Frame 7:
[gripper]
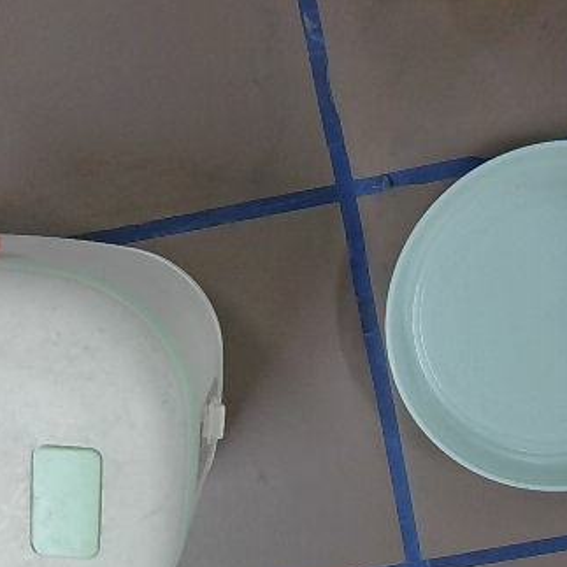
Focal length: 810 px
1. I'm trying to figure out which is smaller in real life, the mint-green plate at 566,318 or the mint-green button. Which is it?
the mint-green button
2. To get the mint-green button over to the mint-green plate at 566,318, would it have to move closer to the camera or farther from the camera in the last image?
farther
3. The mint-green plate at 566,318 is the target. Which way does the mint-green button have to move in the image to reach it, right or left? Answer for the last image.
right
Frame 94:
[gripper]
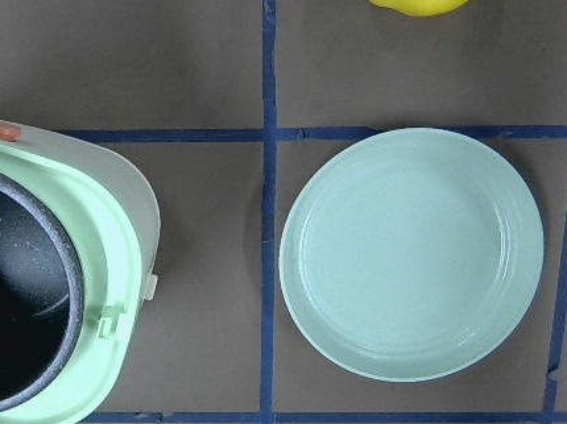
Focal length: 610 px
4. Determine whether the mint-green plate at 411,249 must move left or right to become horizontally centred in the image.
left
